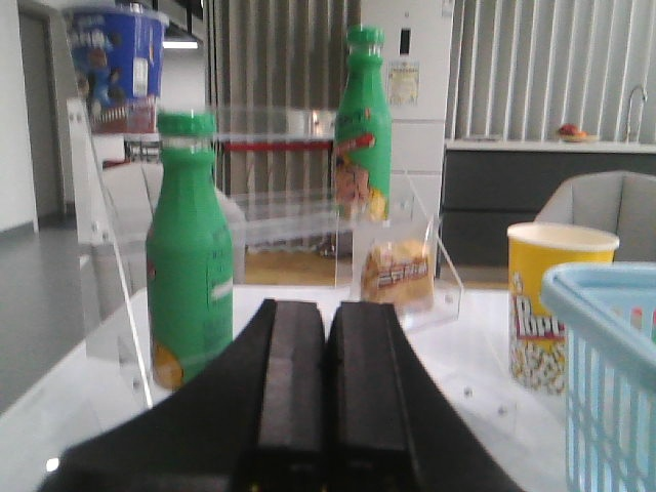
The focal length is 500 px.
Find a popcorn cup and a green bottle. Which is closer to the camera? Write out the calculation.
Popcorn cup: at (538, 245), depth ≈ 56.4 cm
Green bottle: at (188, 241), depth ≈ 37.2 cm
Comparison: 37.2 < 56.4
Answer: green bottle
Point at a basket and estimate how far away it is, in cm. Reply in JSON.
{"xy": [622, 369], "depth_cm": 29.1}
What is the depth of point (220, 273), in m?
0.387
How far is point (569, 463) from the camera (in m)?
0.417
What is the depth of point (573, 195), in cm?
160.7
